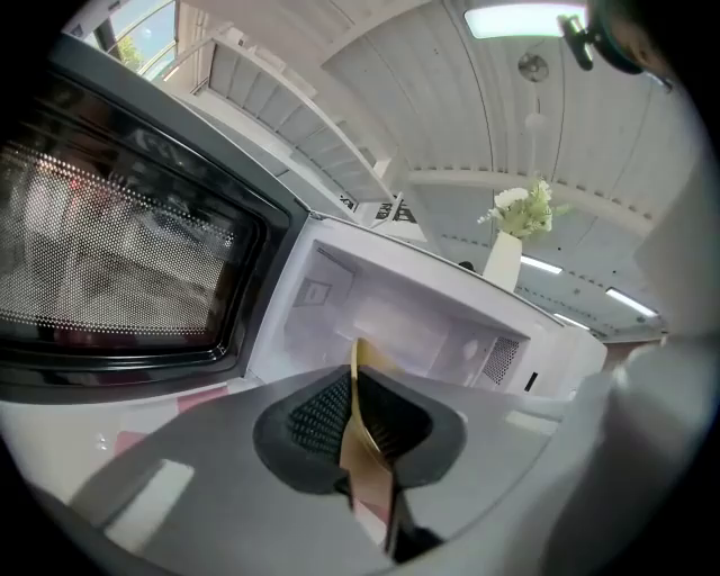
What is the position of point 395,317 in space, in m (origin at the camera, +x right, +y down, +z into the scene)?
(0.099, 0.083, 0.425)

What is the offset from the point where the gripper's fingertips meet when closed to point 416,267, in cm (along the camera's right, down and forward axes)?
(5.3, -7.2, 5.7)

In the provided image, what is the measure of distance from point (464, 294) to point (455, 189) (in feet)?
9.226

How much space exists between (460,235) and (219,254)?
13.317 ft

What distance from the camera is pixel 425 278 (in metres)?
0.164

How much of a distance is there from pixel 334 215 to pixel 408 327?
4.074ft

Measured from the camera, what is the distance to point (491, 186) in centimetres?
153.8

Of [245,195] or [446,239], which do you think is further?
[446,239]

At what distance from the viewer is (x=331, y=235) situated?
0.192 meters

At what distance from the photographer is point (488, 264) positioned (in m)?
0.305

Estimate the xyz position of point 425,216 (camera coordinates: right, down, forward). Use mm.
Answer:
(1335, -1340, 3022)

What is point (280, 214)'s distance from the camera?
0.503 feet

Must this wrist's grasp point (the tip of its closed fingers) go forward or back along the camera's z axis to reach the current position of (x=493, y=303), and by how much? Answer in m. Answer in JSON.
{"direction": "forward", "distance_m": 0.036}

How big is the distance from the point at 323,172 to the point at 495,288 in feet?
6.016

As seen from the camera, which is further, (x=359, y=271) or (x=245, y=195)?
(x=359, y=271)

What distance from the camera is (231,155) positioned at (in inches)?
3.47

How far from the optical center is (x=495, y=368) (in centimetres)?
16.8

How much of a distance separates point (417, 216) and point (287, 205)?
125.70 inches

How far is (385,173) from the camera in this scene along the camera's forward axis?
190.3 centimetres

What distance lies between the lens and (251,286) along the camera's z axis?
159 mm

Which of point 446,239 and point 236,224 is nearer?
point 236,224

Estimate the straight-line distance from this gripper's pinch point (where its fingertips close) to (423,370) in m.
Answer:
0.365

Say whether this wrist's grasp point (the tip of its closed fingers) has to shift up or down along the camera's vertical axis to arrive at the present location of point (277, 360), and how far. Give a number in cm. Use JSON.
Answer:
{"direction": "down", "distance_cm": 4.8}

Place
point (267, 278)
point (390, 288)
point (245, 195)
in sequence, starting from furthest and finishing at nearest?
point (390, 288) → point (267, 278) → point (245, 195)

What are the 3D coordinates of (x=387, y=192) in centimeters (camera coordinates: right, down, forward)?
(28.5, -85.9, 144.5)

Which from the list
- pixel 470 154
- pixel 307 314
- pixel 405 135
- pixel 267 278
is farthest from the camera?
pixel 405 135

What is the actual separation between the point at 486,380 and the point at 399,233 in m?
4.396
